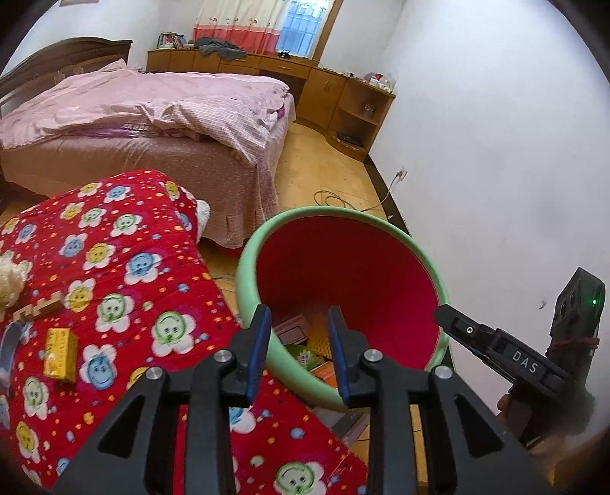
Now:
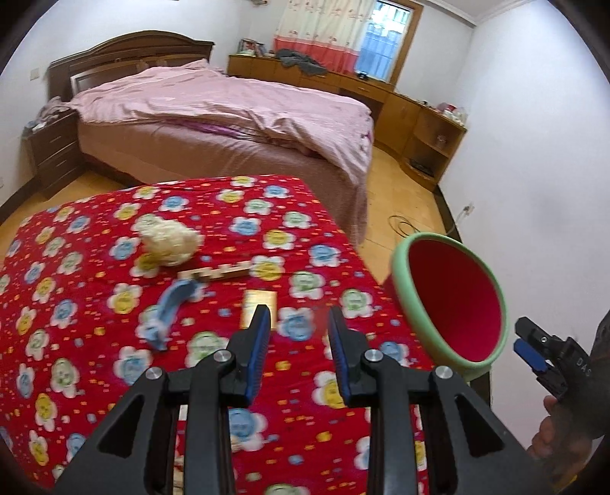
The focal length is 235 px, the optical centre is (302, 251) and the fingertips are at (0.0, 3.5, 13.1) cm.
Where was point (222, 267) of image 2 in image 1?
[39, 302]
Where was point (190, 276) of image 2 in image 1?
[19, 316]
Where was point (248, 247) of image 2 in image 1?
[68, 272]
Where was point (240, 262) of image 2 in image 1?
[53, 294]
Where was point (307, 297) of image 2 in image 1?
[112, 330]
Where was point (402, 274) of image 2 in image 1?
[243, 279]
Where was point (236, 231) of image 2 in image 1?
[63, 254]
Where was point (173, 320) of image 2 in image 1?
[12, 365]
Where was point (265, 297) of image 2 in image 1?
[61, 337]
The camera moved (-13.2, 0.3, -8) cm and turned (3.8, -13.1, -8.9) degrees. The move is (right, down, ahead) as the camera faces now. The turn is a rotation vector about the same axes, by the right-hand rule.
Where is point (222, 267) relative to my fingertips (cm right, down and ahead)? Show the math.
Match in image 1: (39, 302)
Lens distortion: too large to triangulate
Depth by eye: about 23.1 cm
Right of the camera: about -8.2 cm
Down from the camera: about 1.6 cm
Offset = (right, down, depth) - fingertips = (-8.2, 1.6, 23.1) - (0.0, 3.5, 13.1) = (-8.2, -1.9, 10.0) cm
Between the fingers? no
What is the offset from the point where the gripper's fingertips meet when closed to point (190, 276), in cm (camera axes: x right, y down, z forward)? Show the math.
Match in image 1: (19, 316)
Lens distortion: too large to triangulate
Depth by eye: about 21.7 cm
Right of the camera: about -11.3 cm
Down from the camera: about 2.5 cm
Offset = (right, down, depth) - fingertips = (-11.3, 2.5, 21.7) - (0.0, 3.5, 13.1) = (-11.3, -1.0, 8.6) cm
Between the fingers? no
